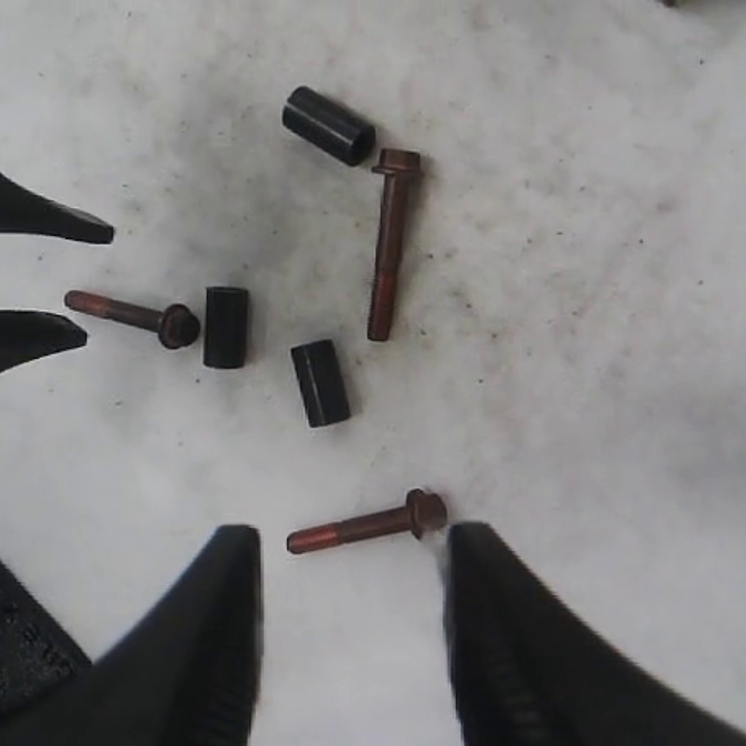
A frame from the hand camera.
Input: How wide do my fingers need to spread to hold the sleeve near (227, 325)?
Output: 2 centimeters.
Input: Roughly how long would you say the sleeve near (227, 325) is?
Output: 3 centimeters.
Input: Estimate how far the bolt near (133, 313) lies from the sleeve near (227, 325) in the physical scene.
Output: 5 centimeters.
